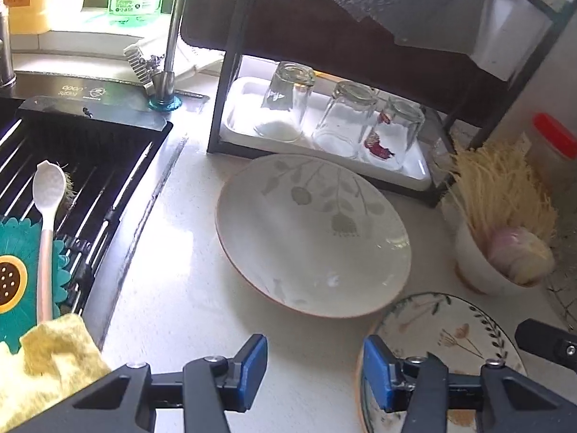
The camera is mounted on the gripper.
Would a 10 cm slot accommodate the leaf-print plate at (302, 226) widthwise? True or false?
false

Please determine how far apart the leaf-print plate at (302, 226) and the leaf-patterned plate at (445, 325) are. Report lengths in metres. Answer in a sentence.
Measured in 3D, the distance from the leaf-print plate at (302, 226) to the leaf-patterned plate at (445, 325) is 0.16 m.

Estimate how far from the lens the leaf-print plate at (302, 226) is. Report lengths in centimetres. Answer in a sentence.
From where the picture was taken, the leaf-print plate at (302, 226) is about 34 cm away.

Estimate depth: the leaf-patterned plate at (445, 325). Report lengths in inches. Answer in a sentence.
The leaf-patterned plate at (445, 325) is at a depth of 12 in.

